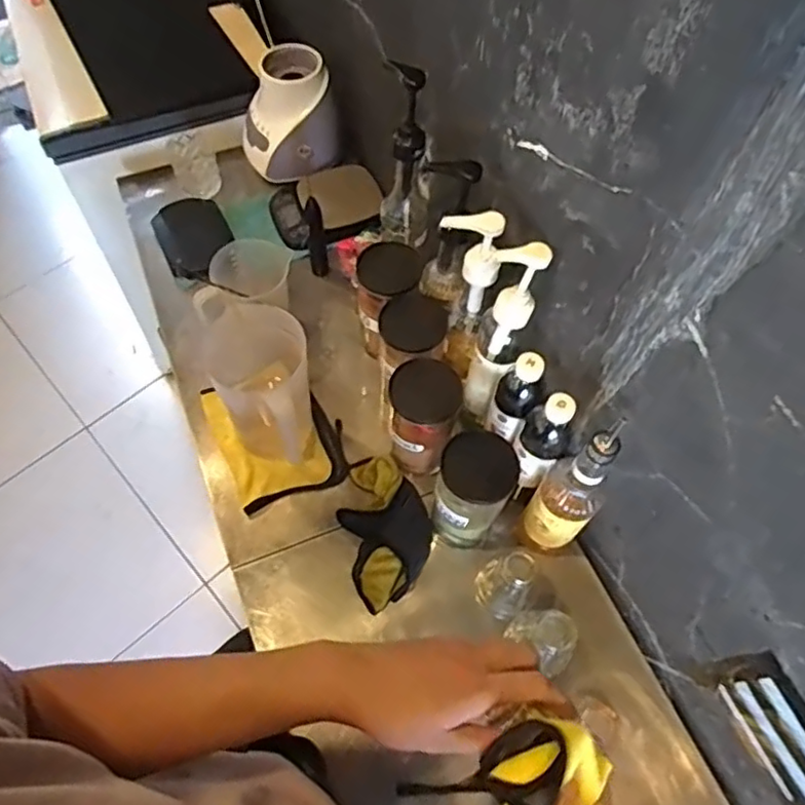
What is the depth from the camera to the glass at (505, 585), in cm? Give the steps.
Opposite edges: (505, 553), (505, 622)
Real span across the line of sight ≈ 8.8 cm
Span in pixels = 622 - 553 = 69 px
Focal length ≈ 640 px
Depth = focal length · real span / span in pixels = 640 · 8.8 / 69 = 81.6 cm
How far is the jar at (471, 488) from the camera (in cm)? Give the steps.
Opposite edges: (474, 430), (474, 546)
Real span across the line of sight ≈ 14.9 cm
Span in pixels = 546 - 430 = 116 px
Depth = focal length · real span / span in pixels = 640 · 14.9 / 116 = 82.2 cm
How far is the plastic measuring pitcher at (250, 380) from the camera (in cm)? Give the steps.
Opposite edges: (250, 301), (263, 457)
Real span across the line of sight ≈ 21.4 cm
Span in pixels = √((263 - 250)² + (457 - 301)²) = 157 px
Depth = focal length · real span / span in pixels = 640 · 21.4 / 157 = 87.2 cm
